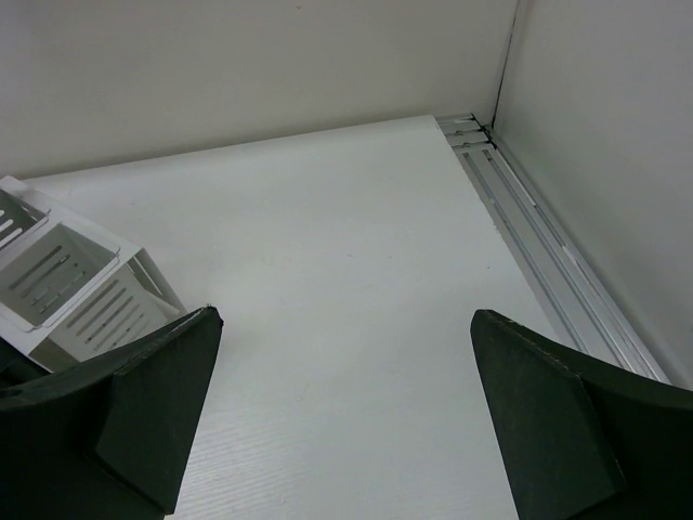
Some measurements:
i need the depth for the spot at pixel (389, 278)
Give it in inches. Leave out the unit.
18
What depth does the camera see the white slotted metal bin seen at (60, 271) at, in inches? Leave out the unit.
15
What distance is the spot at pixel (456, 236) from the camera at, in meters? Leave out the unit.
0.50
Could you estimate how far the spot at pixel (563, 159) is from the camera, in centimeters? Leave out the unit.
54
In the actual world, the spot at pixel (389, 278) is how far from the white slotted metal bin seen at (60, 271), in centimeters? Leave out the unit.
31
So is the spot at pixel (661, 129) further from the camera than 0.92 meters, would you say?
No.
